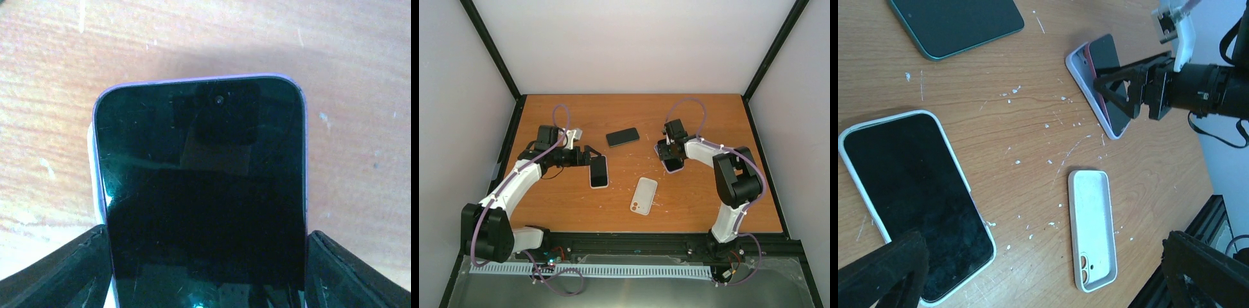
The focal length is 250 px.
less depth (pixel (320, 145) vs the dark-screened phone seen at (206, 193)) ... The dark-screened phone seen at (206, 193).
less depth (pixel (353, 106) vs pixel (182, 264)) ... Pixel (182, 264).
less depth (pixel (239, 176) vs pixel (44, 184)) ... Pixel (239, 176).
